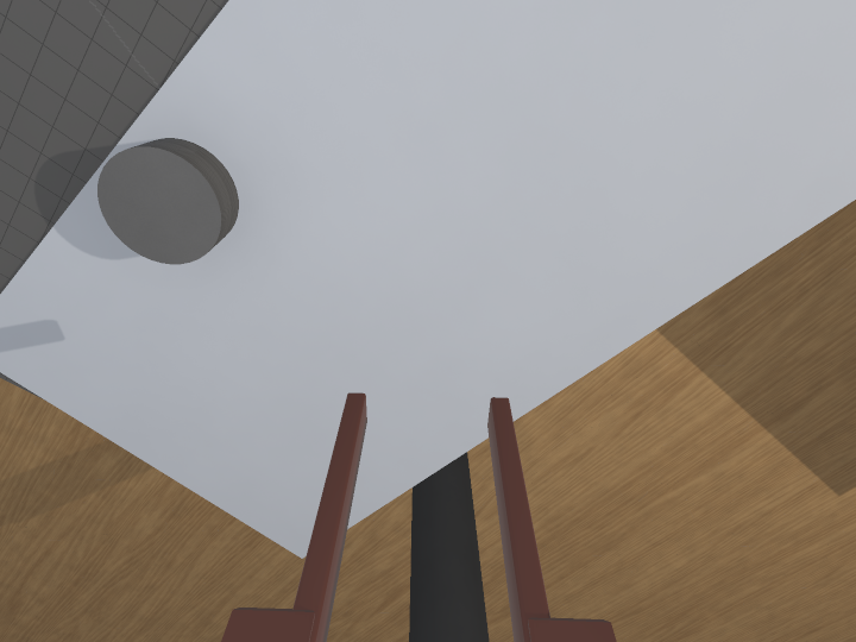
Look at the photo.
State the gripper-frame displacement from the fingertips to the cylinder. Report lengths in meters. Roughly is fine.

0.12 m to the left, 0.04 m up and 0.10 m forward in the hand's frame.

What forward advance puts the fingertips level with the spot at pixel [284, 504]? Report lengths in meters. Roughly is fine.

Estimated 0.12 m.

How big is the sideways gap from the hand to the spot at pixel [592, 294], and which way? Report lengths in meters. Roughly is fine.

For the spot at pixel [592, 294]: 0.09 m to the right.

Figure out whether the spot at pixel [284, 504] lies left or right of the hand.

From what I can see, left.

Going by the picture from the wrist, should the gripper shift up or shift down to point at the spot at pixel [284, 504]?

Down, as the camera sees it.

How close are the fingertips to the spot at pixel [432, 322], distance-wise? Report lengths in meters. Roughly is fine.

Something like 0.13 m.

how much further does the gripper need to advance to be level with the spot at pixel [592, 294]
Report lengths in meters. Roughly is fine.

Approx. 0.13 m.

